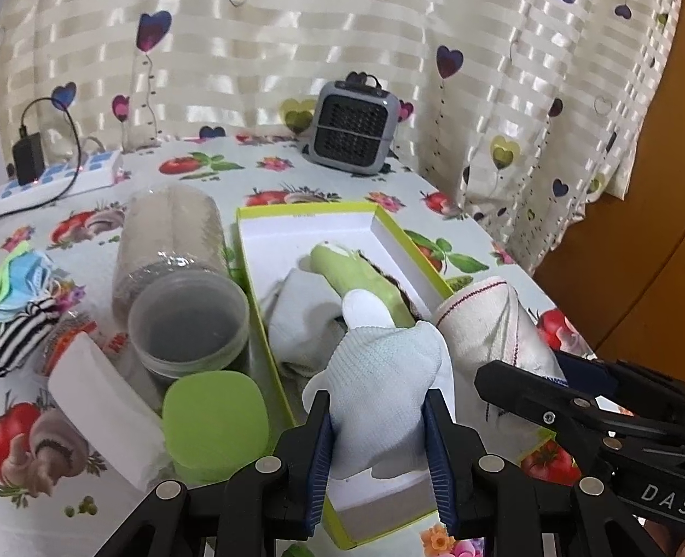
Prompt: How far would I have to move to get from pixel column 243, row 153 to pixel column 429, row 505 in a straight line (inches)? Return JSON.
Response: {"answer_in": 20.4}

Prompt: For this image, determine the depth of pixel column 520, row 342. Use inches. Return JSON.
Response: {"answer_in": 5.3}

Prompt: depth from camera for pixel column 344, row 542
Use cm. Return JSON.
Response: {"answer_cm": 12.1}

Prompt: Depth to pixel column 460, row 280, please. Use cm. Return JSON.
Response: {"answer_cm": 33.8}

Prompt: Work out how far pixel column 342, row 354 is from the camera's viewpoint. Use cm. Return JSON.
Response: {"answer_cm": 11.0}

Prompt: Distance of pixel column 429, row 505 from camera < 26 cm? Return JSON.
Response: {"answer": true}

